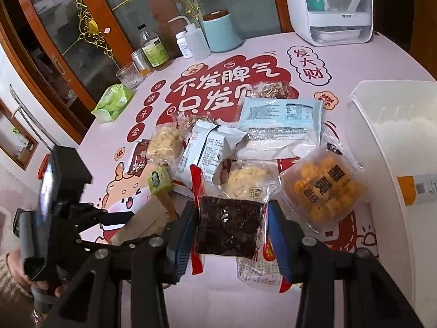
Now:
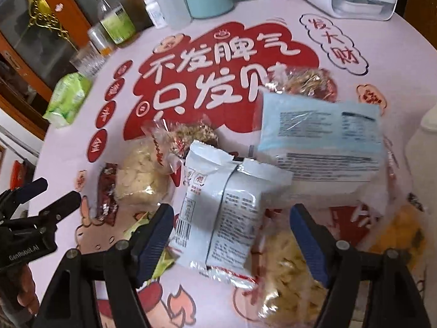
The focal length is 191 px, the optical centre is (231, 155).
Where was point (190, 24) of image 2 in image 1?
[209, 56]
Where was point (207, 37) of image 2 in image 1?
[219, 66]
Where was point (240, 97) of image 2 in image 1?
[232, 103]
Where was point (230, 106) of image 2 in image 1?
[225, 108]
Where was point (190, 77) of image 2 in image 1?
[204, 92]
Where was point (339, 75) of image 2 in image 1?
[303, 86]
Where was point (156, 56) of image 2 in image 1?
[183, 78]
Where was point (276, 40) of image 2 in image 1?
[265, 67]
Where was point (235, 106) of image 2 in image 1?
[228, 108]
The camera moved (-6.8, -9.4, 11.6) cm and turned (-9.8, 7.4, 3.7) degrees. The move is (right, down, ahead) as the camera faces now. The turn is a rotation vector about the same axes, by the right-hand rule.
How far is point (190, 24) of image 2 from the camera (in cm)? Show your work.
In image 1: (209, 56)
Lens distortion: too large to triangulate
Depth by eye ≈ 38.3 cm
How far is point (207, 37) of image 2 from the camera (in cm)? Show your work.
In image 1: (219, 66)
Lens distortion: too large to triangulate
Depth by eye ≈ 33.5 cm
